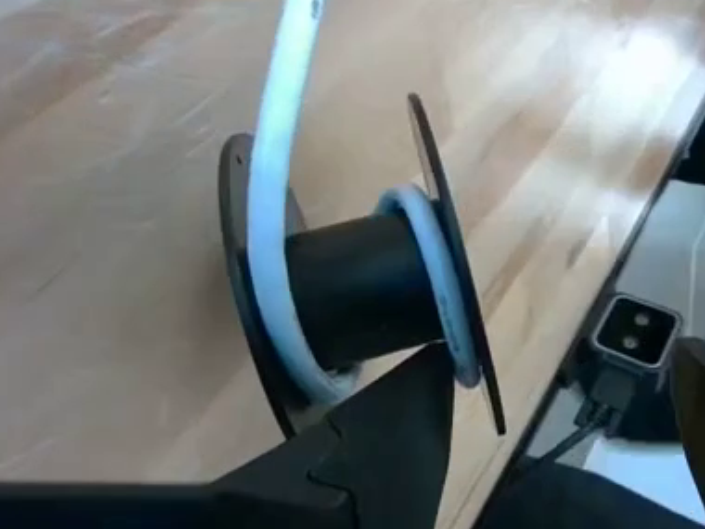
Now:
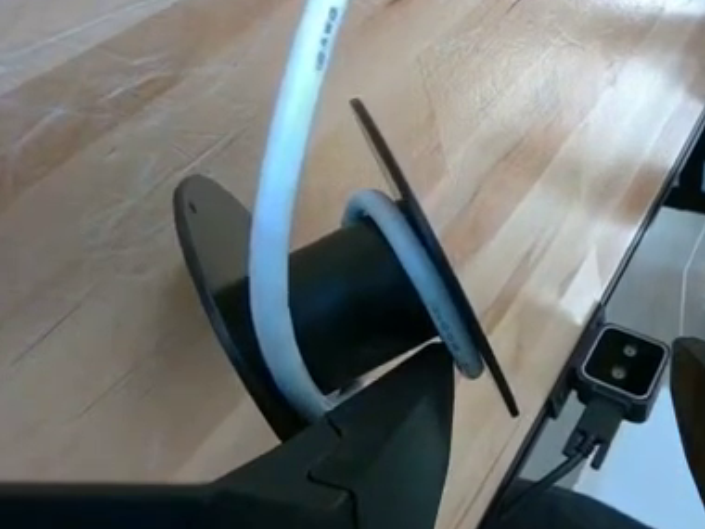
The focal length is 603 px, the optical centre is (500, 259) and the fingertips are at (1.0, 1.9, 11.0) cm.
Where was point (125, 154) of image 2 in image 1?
[119, 98]
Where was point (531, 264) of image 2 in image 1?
[540, 232]
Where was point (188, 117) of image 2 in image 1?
[184, 61]
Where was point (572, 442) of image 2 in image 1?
[584, 412]
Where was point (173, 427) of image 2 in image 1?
[181, 385]
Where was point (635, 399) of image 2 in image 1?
[647, 368]
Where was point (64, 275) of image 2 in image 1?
[60, 222]
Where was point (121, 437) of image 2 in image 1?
[126, 394]
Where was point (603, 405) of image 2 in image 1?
[615, 374]
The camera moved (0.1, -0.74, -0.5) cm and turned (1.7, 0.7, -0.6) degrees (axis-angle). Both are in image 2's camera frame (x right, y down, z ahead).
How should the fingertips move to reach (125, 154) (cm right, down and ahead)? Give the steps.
Match in image 1: (119, 98)
Lens distortion: small
Corrected for the turn = (119, 98) rotated by (-1.7, -0.7, 0.6) degrees = (113, 112)
Disparity in y = 112 - 154 = -42 px
Pixels from centre = 112 - 259 = -147 px
Depth = (focal length * move down - pixels from centre * move ahead) / disparity = (603 * (-0.74) - (-147) * (-0.5)) / (-42) = (-446.22 - 73.5) / (-42) = -519.72 / (-42) = 12.4 cm
Right of the camera = (x - centre x) * depth / focal length = (125 - 500) * 12.4 / 603 = -7.7 cm
Down from the camera = (y - centre y) * depth / focal length = (154 - 259) * 12.4 / 603 = -2.2 cm
Offset = (right, down, depth) - fingertips = (-7.7, -2.2, 12.4) - (1.0, 1.9, 11.0) = (-8.7, -4.1, 1.4) cm
Between the fingers? no
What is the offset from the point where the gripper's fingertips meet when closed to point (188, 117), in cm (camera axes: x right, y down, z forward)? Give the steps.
Match in image 1: (184, 61)
Lens distortion: small
Corrected for the turn = (184, 61) rotated by (-1.7, -0.7, 0.6) degrees = (180, 76)
Disparity in y = 76 - 117 = -41 px
Pixels from centre = 76 - 259 = -183 px
Depth = (focal length * move down - pixels from centre * move ahead) / disparity = (603 * (-0.74) - (-183) * (-0.5)) / (-41) = (-446.22 - 91.5) / (-41) = -537.72 / (-41) = 13.1 cm
Right of the camera = (x - centre x) * depth / focal length = (188 - 500) * 13.1 / 603 = -6.8 cm
Down from the camera = (y - centre y) * depth / focal length = (117 - 259) * 13.1 / 603 = -3.1 cm
Offset = (right, down, depth) - fingertips = (-6.8, -3.1, 13.1) - (1.0, 1.9, 11.0) = (-7.8, -5.0, 2.1) cm
Between the fingers? no
